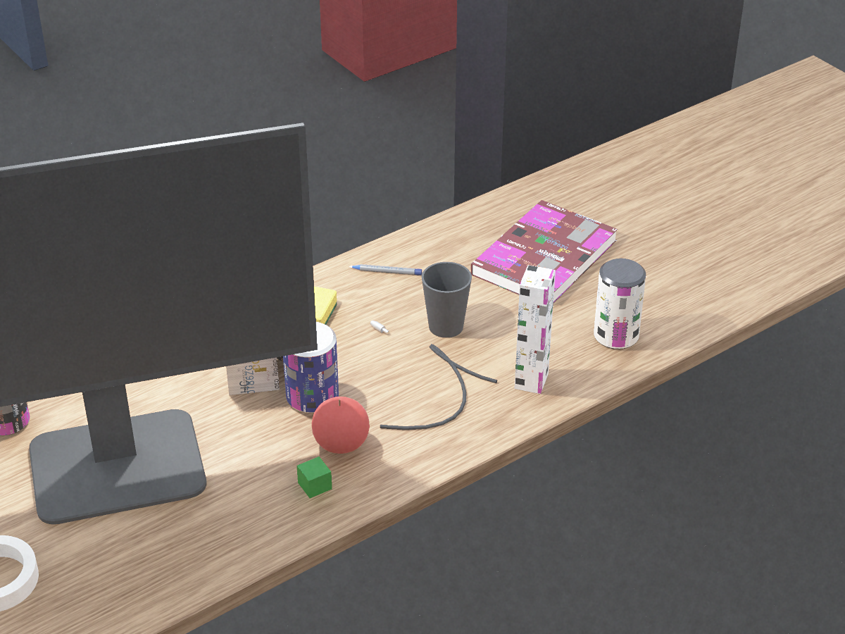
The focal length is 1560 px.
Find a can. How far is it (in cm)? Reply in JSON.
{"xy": [619, 303], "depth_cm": 220.3}
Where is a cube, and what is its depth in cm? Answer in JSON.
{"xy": [314, 477], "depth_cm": 201.3}
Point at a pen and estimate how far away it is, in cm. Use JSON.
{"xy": [388, 269], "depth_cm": 239.5}
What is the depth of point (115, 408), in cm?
201.8
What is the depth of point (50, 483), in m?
2.036
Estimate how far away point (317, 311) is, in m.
2.285
